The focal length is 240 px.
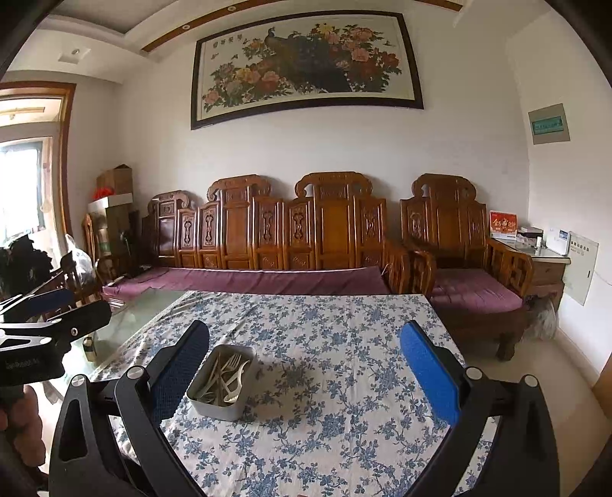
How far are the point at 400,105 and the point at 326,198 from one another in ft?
2.90

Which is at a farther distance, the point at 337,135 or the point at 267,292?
the point at 337,135

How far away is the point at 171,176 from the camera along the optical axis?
68.09 inches

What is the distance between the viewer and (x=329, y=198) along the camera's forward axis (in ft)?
5.03

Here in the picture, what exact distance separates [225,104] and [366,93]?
1.07 metres

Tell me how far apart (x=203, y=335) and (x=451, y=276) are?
1467 mm

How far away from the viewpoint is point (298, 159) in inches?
61.00

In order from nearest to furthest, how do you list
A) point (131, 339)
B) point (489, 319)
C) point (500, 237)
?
point (131, 339) < point (489, 319) < point (500, 237)

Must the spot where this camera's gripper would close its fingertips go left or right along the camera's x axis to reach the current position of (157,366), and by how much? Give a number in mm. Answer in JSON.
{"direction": "left", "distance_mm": 58}

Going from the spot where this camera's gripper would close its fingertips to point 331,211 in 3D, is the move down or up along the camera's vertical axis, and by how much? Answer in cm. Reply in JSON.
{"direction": "up", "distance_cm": 34.8}

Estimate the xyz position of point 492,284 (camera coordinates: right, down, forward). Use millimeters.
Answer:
(1098, 152, 1053)

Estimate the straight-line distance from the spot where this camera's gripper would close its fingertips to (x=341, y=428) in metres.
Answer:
0.39

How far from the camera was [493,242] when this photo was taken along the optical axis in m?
1.23

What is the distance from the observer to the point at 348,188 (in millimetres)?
1501

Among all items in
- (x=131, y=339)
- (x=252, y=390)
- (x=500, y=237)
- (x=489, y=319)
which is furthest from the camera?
(x=500, y=237)

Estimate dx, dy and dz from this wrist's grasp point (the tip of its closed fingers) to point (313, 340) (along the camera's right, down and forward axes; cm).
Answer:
(2.5, 20.9, 54.3)

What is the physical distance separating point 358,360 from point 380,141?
1418 mm

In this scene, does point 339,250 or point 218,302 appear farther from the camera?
point 339,250

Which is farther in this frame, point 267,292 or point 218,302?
point 267,292

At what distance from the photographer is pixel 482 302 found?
896 millimetres

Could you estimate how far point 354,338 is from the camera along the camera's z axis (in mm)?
666

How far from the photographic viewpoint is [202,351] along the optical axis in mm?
99

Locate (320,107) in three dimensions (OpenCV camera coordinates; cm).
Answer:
(11.0, -106.1, 141.5)

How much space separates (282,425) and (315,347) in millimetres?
276

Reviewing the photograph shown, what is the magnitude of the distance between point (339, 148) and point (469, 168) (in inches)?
38.84

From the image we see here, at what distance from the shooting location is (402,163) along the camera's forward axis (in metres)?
1.43

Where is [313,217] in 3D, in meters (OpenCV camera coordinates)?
(0.056, -0.273, 1.562)
